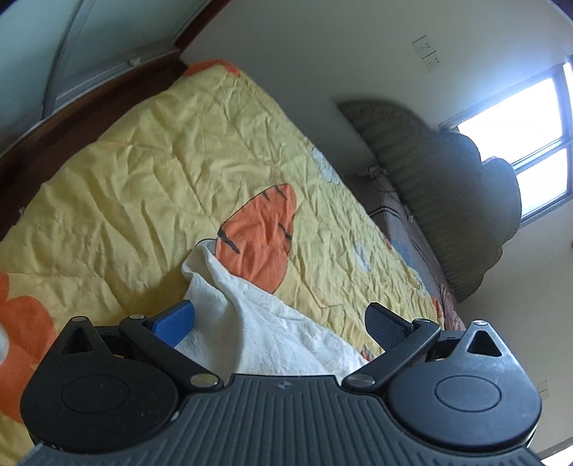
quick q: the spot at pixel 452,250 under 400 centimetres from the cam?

yes

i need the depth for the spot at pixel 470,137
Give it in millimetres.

About 1086 millimetres from the camera.

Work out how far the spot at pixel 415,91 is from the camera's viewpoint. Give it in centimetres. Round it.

Around 100 centimetres.

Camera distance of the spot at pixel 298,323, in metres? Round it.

The camera is 0.29 metres from the spot at pixel 298,323.

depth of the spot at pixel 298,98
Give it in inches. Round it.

Somewhere near 44 inches.

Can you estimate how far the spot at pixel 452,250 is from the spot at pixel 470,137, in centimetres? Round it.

~86 centimetres

